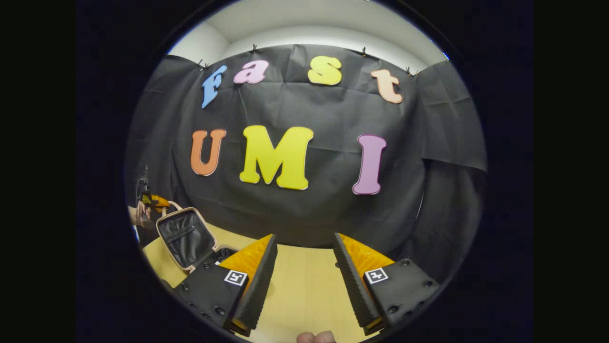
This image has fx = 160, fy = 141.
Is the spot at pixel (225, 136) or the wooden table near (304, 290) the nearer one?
The spot at pixel (225, 136) and the wooden table near (304, 290) differ in depth, and the closer of them is the wooden table near (304, 290).
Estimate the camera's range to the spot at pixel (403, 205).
The distance between the lens and the spot at pixel (403, 205) is 29.3 inches.
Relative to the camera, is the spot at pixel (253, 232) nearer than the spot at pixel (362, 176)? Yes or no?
no
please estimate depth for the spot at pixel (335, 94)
Seen from the camera, the spot at pixel (335, 94) lies at a depth of 26.6 inches.
